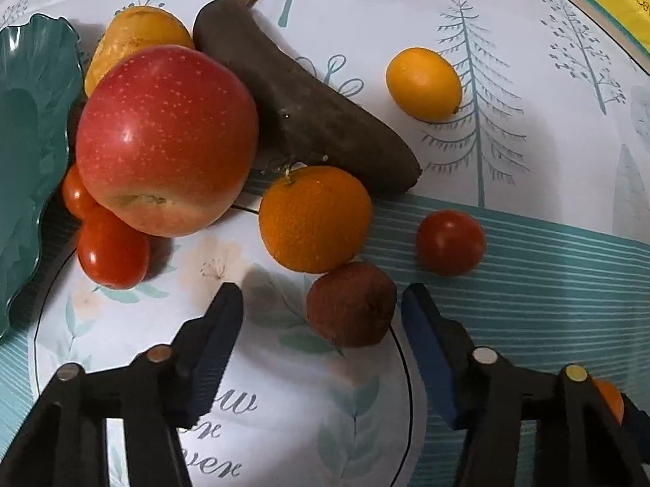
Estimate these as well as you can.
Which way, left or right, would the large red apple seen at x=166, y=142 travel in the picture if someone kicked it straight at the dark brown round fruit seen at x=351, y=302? Right
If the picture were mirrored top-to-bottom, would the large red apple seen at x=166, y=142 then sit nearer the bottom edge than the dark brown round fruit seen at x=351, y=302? Yes
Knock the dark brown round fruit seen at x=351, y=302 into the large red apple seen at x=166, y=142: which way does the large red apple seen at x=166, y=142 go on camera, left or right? Left
